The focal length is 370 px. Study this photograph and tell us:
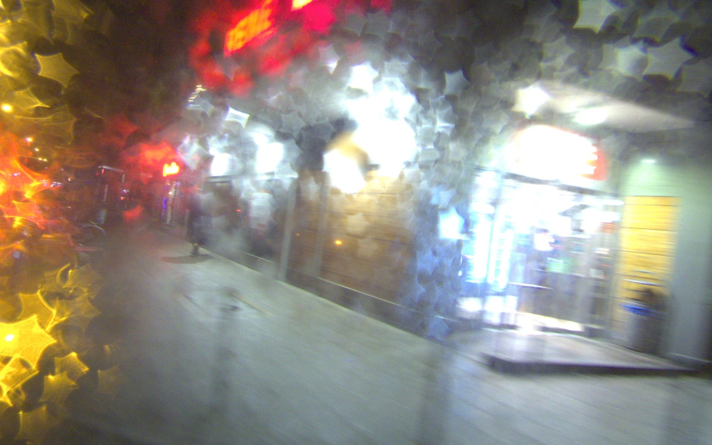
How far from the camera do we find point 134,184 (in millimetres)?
26498

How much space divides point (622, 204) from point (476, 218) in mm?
2735

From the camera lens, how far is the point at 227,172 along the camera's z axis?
1184 centimetres

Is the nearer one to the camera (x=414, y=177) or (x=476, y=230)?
(x=476, y=230)

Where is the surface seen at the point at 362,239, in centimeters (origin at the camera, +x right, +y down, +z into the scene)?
(9, 11, 640)

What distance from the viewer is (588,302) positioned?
5.91m

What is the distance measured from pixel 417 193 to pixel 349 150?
6.26 feet

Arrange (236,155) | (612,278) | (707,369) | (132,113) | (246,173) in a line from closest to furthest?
(707,369) → (612,278) → (246,173) → (236,155) → (132,113)

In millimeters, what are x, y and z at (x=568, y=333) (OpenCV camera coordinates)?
(3422, 1579, 5943)

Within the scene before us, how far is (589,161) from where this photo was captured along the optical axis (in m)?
5.79

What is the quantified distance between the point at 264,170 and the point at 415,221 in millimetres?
5513

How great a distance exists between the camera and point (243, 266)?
9788mm

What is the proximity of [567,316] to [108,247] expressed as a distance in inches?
436

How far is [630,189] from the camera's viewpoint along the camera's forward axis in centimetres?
599

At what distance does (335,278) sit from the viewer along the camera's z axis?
22.5 feet

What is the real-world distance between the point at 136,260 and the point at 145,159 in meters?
13.7

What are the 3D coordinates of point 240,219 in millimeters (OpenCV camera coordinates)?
(-3419, -364, 10681)

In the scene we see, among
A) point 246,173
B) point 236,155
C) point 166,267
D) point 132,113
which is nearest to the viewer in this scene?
point 166,267

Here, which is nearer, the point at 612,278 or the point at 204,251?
the point at 612,278

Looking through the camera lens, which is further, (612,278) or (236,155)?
(236,155)

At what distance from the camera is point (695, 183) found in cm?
527

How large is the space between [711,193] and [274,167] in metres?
8.23

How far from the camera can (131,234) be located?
14.3m
